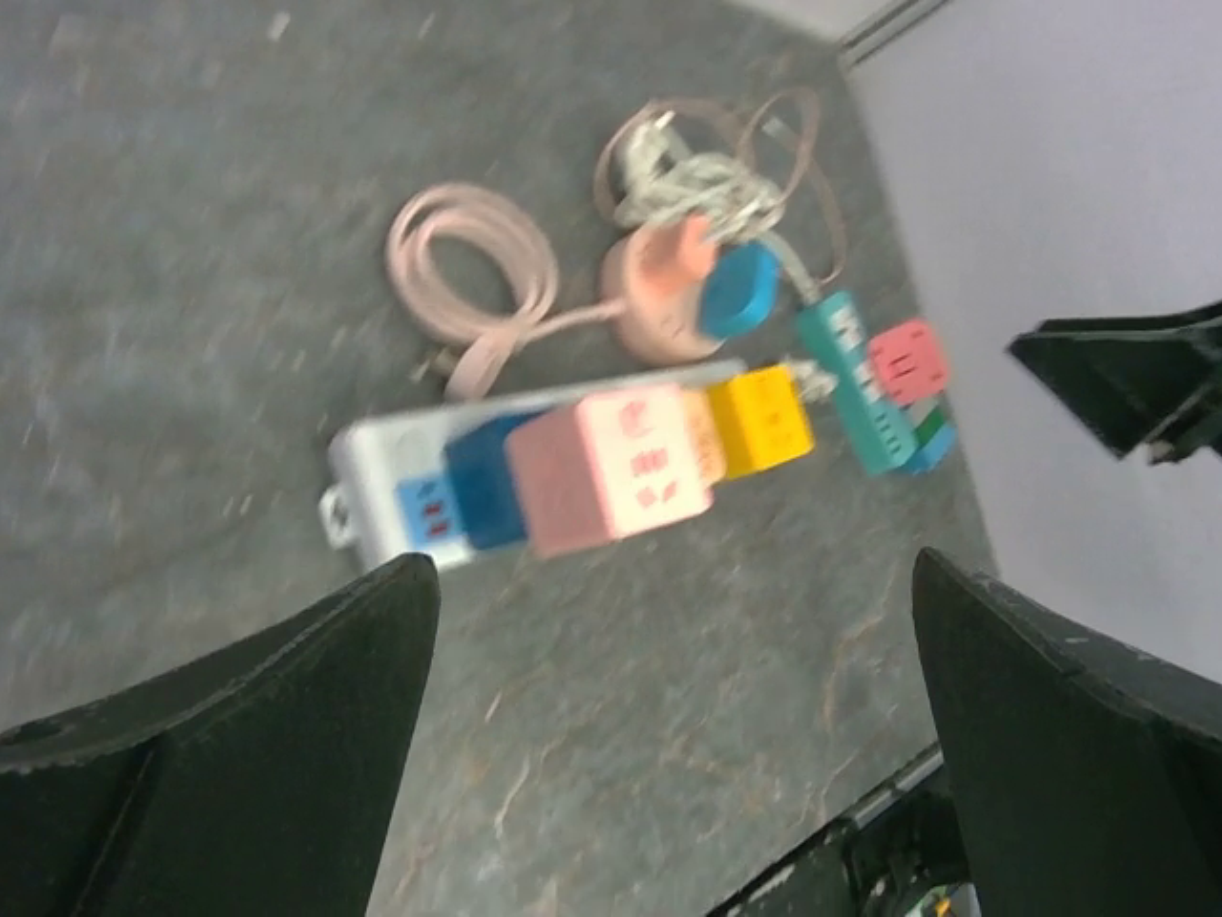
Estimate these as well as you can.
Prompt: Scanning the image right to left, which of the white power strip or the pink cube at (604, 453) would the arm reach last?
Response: The white power strip

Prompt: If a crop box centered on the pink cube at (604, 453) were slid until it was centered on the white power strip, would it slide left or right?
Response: Left

